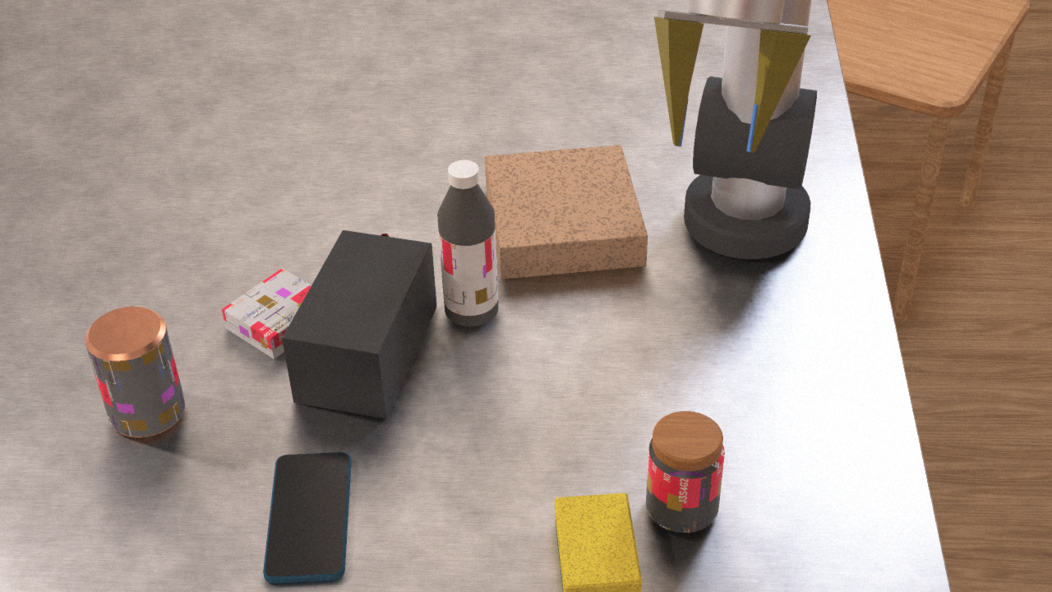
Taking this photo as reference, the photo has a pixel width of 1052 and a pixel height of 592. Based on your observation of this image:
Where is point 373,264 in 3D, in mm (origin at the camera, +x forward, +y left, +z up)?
(1405, 153, 32)

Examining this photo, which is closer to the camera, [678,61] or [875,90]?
[678,61]

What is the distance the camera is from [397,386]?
1.385 metres

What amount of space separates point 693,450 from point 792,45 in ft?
1.139

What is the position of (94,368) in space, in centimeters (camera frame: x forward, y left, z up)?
(130.8, 40.2, -6.8)

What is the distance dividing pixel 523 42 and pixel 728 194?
19.20 inches

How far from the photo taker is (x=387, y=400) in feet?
4.459

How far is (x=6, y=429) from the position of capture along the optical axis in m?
1.364

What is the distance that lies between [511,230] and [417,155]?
238 mm

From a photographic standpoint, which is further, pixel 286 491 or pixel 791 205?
pixel 791 205

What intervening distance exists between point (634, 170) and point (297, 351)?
52.0cm

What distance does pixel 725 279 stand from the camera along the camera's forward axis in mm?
1512

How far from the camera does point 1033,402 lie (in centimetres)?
234.7

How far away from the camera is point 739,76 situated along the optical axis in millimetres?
1432

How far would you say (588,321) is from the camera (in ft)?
4.813

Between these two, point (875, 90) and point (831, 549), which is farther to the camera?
point (875, 90)

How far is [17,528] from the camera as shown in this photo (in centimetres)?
127.1
